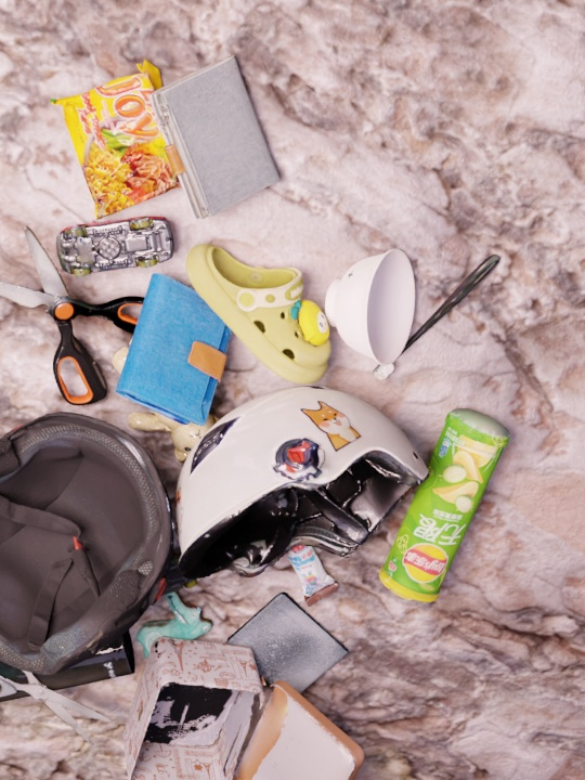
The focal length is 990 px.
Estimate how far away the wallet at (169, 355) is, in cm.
101.2
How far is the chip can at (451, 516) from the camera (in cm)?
111.2
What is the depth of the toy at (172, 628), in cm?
117.8
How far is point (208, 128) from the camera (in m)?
0.952
